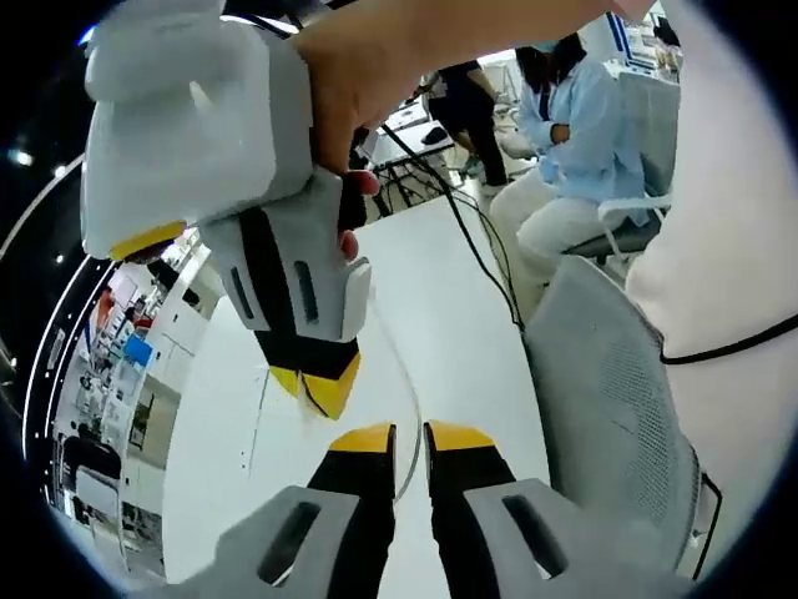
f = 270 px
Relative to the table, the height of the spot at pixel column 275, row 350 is 300 mm.
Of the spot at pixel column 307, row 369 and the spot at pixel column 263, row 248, the spot at pixel column 307, row 369 is lower.
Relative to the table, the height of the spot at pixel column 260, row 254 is 339 mm.
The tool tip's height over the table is 256 mm.
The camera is 372 mm above the table.
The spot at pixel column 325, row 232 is 339 mm above the table.
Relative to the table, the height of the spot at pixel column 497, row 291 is 0 mm.
